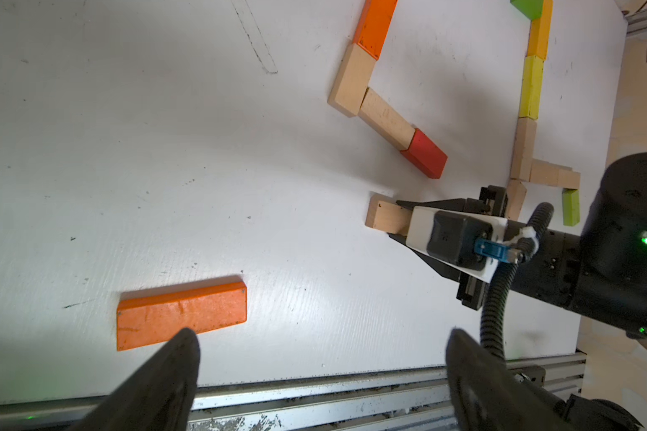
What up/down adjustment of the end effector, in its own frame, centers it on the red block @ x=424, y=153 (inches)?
The up/down offset of the red block @ x=424, y=153 from the tool axis, in the gripper's frame, is 1.0 in down.
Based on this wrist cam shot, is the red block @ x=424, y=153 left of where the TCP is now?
No.
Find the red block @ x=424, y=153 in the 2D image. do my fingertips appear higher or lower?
The fingertips are lower in the 2D image.
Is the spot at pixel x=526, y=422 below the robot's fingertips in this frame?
Yes.
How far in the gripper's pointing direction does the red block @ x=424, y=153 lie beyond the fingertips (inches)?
Depth-wise, along the approach, the red block @ x=424, y=153 lies in front of the fingers by 9.3 in.
